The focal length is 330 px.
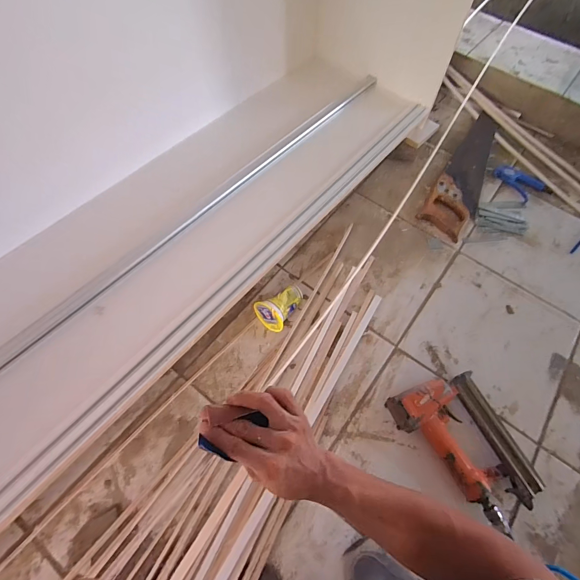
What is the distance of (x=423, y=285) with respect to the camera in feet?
2.40

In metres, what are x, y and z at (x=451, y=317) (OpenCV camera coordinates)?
(0.351, 0.061, 0.694)

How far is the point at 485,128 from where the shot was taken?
94.3cm

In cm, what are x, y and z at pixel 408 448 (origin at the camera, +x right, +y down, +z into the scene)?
(21.3, 28.2, 57.7)

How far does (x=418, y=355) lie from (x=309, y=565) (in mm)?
398

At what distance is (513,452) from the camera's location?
54.2 cm

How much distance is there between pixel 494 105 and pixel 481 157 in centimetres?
23.1

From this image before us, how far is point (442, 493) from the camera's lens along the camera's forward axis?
54.2 cm

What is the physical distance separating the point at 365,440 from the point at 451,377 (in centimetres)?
21.1

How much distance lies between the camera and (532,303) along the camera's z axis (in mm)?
701

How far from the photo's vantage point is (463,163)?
89.6 centimetres

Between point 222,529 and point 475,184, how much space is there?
3.091 feet

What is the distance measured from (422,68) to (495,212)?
16.95 inches

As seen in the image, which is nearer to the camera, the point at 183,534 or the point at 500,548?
the point at 500,548

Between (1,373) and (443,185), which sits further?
(443,185)

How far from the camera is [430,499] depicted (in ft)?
1.79

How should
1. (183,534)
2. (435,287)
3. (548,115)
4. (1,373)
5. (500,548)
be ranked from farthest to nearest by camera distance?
1. (548,115)
2. (435,287)
3. (1,373)
4. (183,534)
5. (500,548)

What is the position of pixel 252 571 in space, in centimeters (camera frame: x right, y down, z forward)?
(-5.2, 41.4, 49.4)

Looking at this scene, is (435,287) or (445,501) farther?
(435,287)

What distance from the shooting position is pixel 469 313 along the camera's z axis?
0.70 meters

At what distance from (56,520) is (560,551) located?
0.79m

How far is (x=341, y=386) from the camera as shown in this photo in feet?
2.06

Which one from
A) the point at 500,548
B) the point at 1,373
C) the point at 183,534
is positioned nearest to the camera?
the point at 500,548
